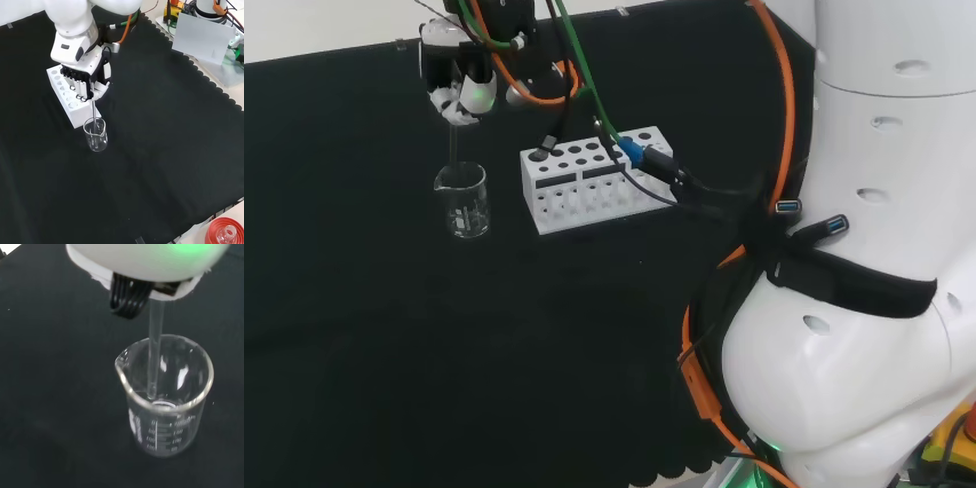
Compute the depth of pixel (77, 396) in camera coordinates.
33.8 cm.

Tell me how far into the scene pixel (21, 292) sits, measured from the camera.
45.3 cm.

For this image, determine the depth of pixel (120, 347).
37.5 cm.

